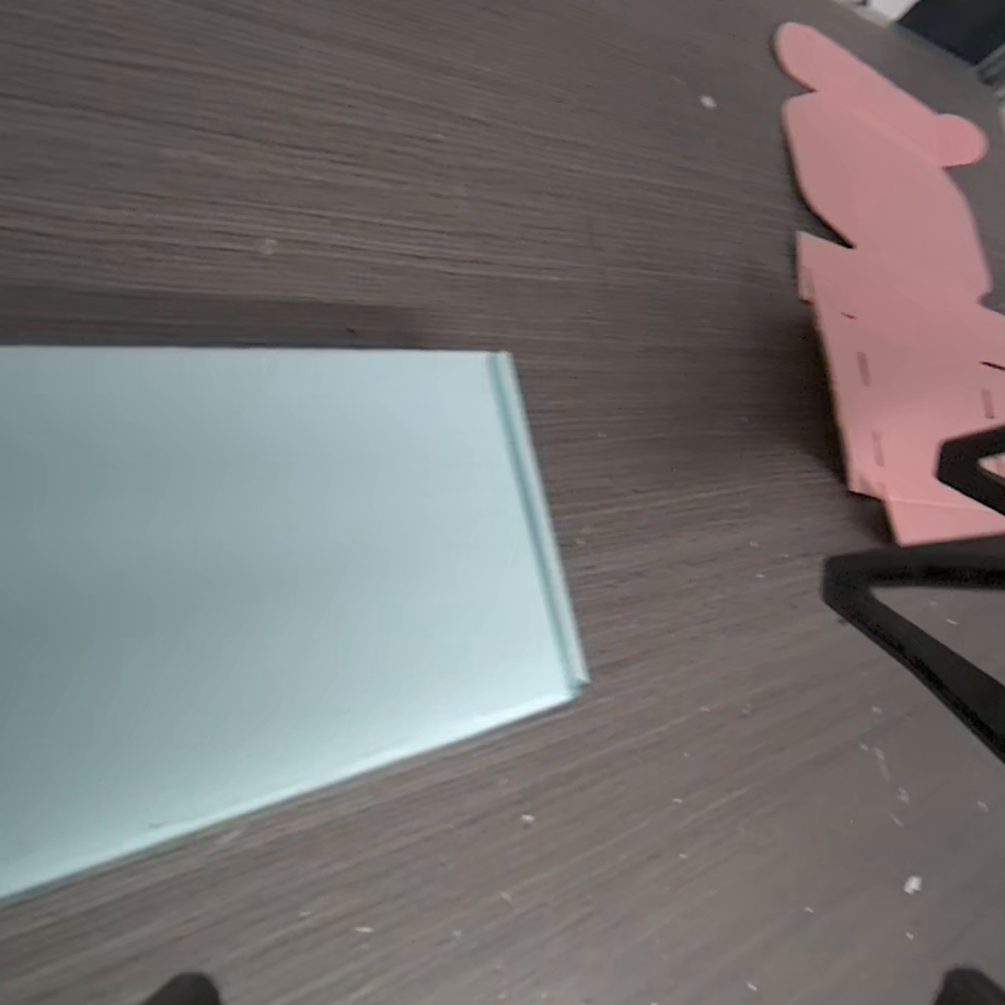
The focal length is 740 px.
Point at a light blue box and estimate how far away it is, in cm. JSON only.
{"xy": [210, 581], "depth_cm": 17.1}
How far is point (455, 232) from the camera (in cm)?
27.6
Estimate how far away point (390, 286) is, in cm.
25.7
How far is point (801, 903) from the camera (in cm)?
31.7
